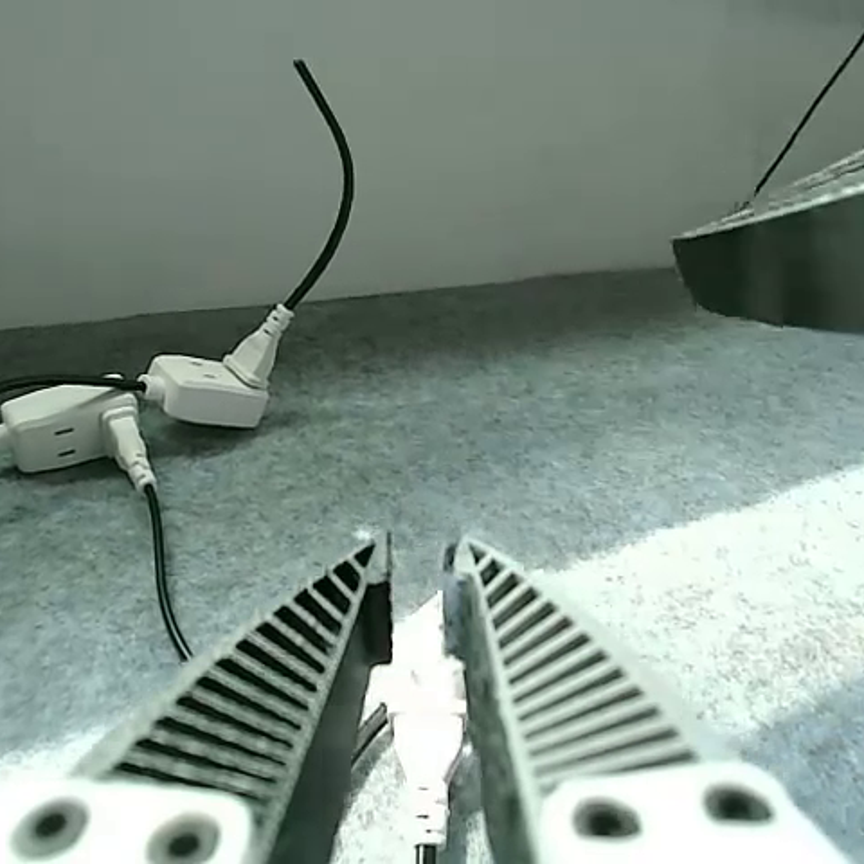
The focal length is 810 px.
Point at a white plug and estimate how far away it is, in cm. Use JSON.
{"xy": [47, 431], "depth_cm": 32.2}
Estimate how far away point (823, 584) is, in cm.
34.3
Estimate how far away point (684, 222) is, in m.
0.66
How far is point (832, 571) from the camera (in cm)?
35.2
